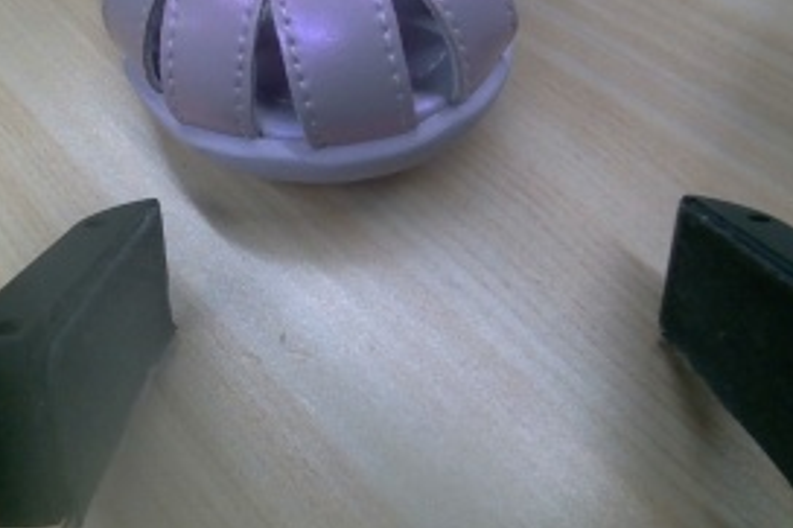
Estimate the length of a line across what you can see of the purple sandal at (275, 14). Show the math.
True size ≈ 5.8 cm
Edges: (106, 14), (514, 14)
Size in pixels = 514 - 106 = 408 px
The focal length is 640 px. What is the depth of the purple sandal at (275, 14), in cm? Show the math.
Distance = focal length × true size / size in pixels = 640 × 5.8 / 408 = 9.1 cm
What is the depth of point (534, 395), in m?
0.098
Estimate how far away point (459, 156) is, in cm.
11.8
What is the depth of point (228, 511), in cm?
9.0
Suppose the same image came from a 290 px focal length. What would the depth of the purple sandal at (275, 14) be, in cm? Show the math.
Distance = focal length × true size / size in pixels = 290 × 5.8 / 408 = 4.1 cm
